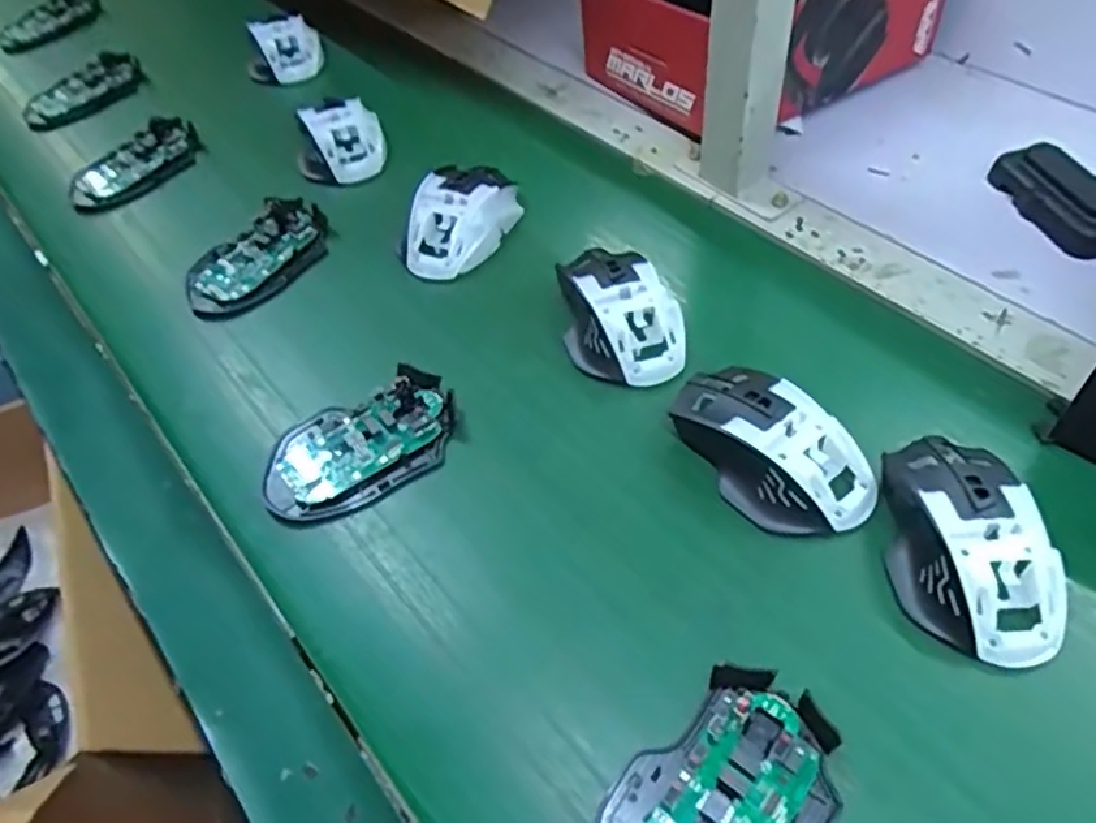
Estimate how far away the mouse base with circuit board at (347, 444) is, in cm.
44.7
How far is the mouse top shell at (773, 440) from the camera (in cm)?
41.3
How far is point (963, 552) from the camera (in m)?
0.354
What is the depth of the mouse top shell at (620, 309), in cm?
48.9
